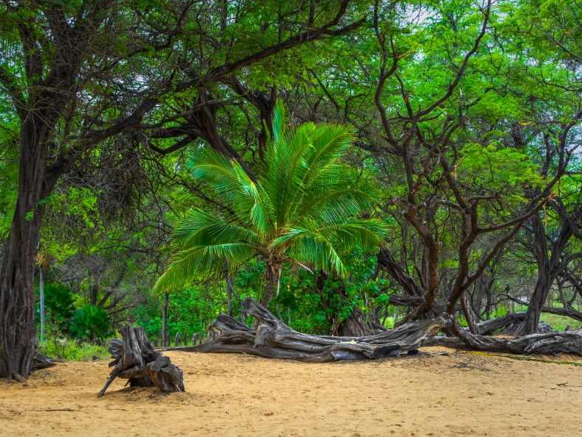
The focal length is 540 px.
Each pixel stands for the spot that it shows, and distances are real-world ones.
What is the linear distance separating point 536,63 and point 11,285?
11.4 m

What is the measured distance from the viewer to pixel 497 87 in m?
11.9

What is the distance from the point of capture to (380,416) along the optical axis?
5355 mm

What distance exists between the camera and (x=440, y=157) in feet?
28.6

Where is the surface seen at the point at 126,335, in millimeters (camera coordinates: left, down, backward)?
(1880, 1335, -6134)

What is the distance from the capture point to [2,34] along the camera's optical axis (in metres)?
6.14

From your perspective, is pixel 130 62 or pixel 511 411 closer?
pixel 511 411

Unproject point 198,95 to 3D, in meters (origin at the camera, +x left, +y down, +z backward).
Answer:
(1.70, -2.25, -9.89)

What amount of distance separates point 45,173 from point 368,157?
8.05m

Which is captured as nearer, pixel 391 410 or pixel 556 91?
pixel 391 410

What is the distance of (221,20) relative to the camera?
8.63 metres

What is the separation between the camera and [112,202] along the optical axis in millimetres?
9680

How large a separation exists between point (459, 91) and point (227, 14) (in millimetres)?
5428

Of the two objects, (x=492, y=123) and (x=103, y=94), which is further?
(x=492, y=123)

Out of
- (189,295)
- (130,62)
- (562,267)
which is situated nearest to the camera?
(130,62)

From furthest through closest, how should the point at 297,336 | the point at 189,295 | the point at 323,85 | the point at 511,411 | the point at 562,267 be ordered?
the point at 189,295, the point at 562,267, the point at 323,85, the point at 297,336, the point at 511,411

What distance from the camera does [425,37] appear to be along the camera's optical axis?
38.8 feet

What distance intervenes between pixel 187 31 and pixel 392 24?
3294 mm

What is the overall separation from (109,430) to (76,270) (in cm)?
1513

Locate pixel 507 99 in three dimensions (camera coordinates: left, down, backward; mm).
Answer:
(-4430, -2429, -11127)

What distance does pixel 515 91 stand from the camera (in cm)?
1202

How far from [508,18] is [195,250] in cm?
780

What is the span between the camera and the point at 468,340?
33.4 ft
